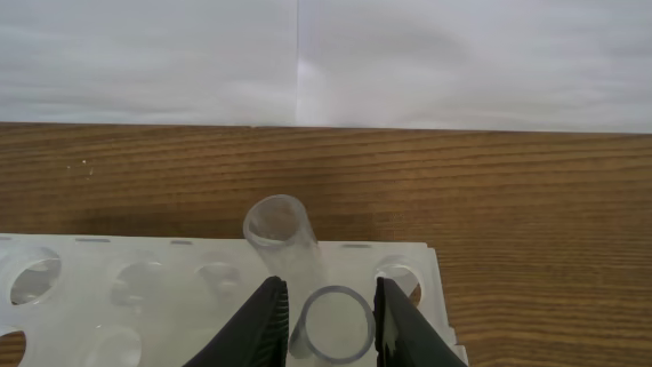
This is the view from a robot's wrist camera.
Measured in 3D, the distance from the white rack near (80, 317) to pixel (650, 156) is 39.4 cm.
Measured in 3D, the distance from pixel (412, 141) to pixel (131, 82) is 20.7 cm.
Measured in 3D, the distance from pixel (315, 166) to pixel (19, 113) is 22.1 cm.
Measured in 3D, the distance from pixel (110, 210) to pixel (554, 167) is 32.1 cm.
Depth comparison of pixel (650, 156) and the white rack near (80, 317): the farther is pixel (650, 156).
